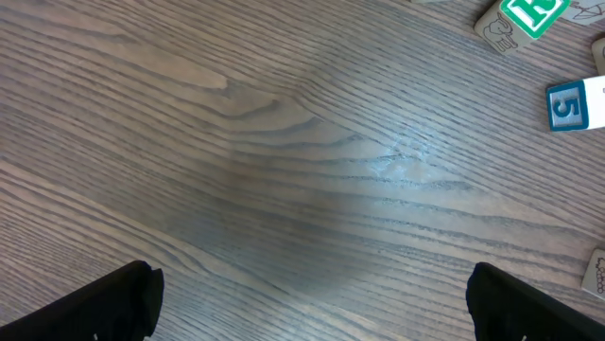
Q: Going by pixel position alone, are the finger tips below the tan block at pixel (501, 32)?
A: yes
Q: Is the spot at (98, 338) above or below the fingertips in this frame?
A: below
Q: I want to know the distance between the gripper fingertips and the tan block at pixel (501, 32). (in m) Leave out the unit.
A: 0.199
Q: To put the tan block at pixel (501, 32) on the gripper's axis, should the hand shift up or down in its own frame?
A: up
